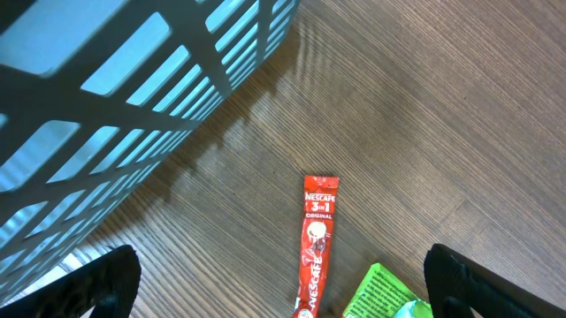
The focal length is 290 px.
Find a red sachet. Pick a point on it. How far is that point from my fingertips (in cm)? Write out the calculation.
Where the fingertips would meet: pixel (281, 261), depth ~ 9.5 cm
Red sachet: pixel (321, 185), depth ~ 28.5 cm
Forward = object depth - fingertip depth = 28.5 - 9.5 = 19.0 cm
Right of the fingertips ~ 3.8 cm
Down from the fingertips ~ -0.8 cm
Straight-line distance = sqrt(forward**2 + right**2 + down**2) = sqrt(19.0**2 + 3.8**2 + (-0.8)**2) = 19.4 cm
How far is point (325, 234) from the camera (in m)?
0.281
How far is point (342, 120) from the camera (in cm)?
29.3
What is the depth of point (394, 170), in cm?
29.6
